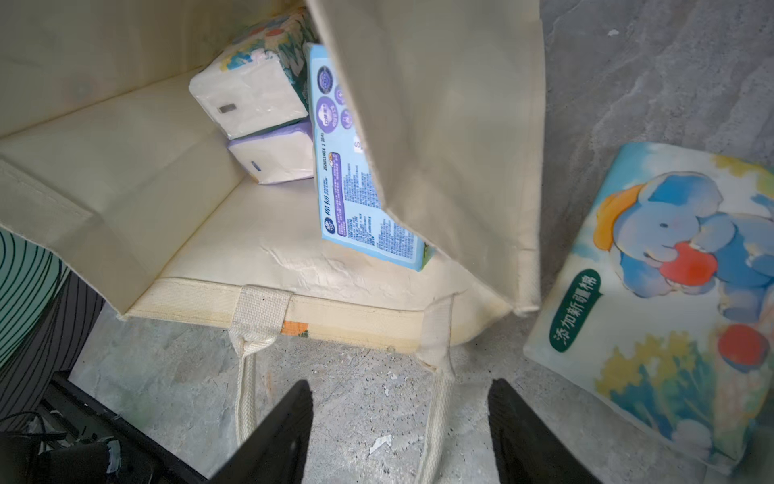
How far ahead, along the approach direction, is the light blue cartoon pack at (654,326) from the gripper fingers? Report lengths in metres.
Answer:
approximately 0.043 m
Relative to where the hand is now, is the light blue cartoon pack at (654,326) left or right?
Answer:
right
